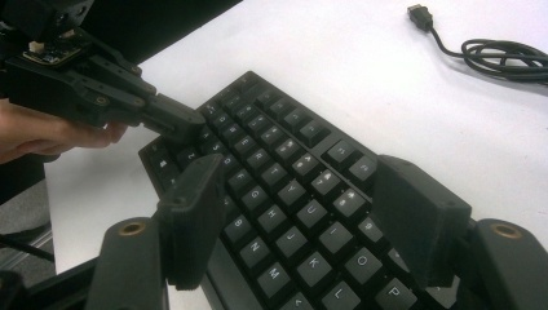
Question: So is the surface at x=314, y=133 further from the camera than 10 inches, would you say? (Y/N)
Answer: N

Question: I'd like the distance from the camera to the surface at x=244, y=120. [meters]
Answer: About 0.224 meters

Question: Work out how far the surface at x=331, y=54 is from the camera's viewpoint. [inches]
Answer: About 11.1 inches

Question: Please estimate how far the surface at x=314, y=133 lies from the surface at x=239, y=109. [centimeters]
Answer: About 7.6 centimeters

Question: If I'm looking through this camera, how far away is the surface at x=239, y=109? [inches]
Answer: About 9.3 inches

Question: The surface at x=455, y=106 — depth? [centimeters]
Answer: About 20.1 centimeters

